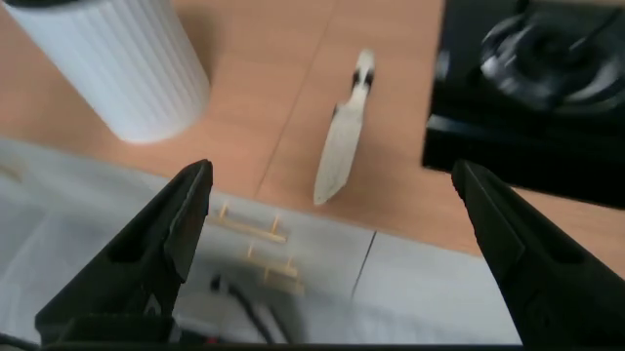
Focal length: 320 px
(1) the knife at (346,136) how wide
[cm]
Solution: 4.4
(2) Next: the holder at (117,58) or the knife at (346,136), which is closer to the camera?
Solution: holder
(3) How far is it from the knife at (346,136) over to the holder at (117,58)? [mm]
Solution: 275
